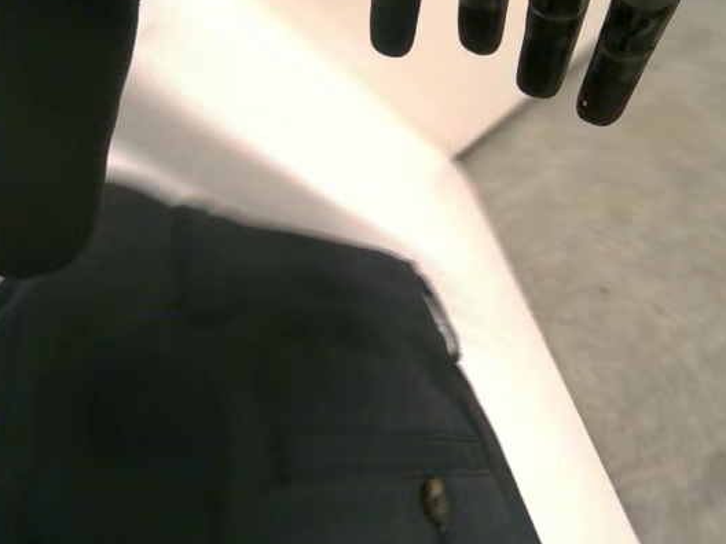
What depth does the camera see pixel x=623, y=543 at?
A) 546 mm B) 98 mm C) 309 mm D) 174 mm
A)
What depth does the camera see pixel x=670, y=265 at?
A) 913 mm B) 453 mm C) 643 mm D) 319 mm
C)
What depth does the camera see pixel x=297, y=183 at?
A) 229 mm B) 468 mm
B)
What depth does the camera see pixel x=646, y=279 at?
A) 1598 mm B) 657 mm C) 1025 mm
B)
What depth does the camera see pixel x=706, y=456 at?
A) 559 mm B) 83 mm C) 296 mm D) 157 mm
A)
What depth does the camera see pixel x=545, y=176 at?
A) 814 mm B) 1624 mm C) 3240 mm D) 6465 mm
A)
